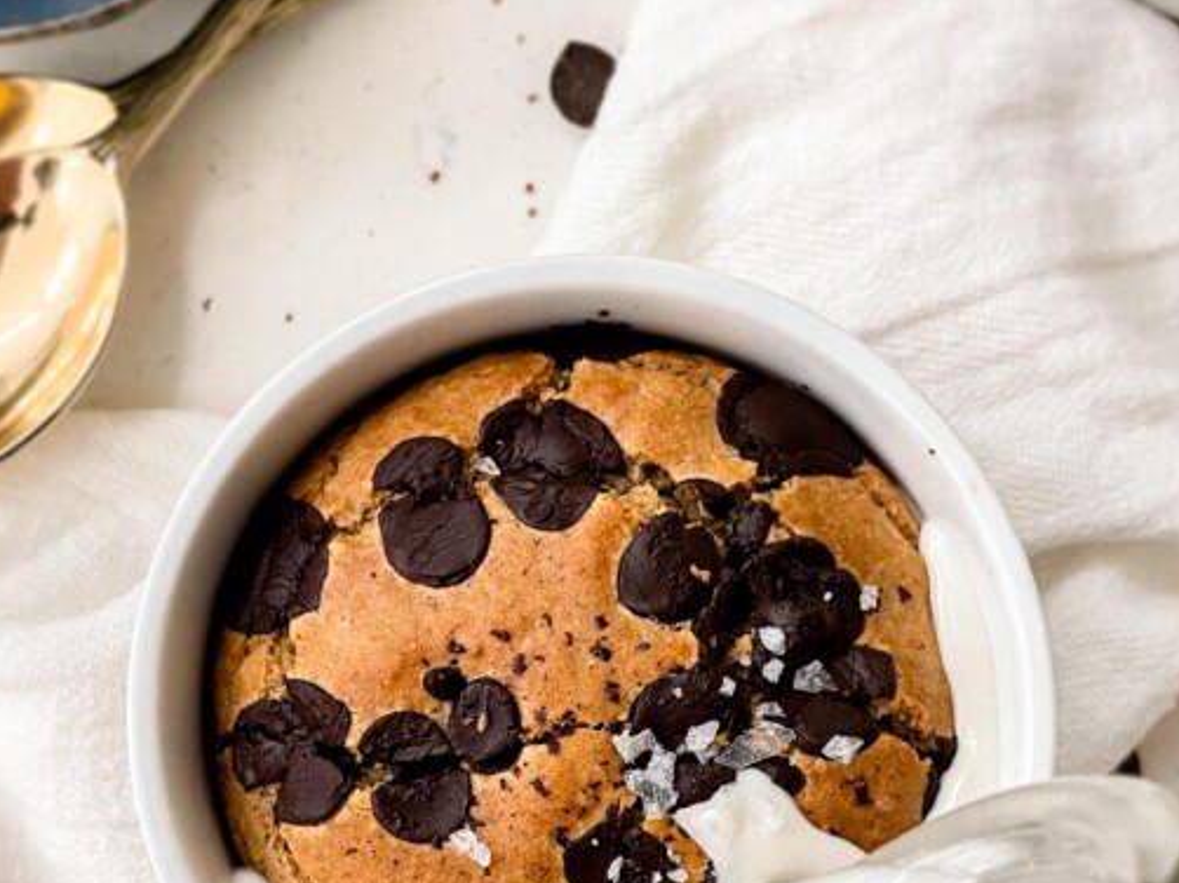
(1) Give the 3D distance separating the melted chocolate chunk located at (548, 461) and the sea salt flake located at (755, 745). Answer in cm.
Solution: 4 cm
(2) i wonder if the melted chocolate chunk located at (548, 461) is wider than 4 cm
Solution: no
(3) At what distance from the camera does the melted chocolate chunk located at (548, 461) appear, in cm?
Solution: 34 cm
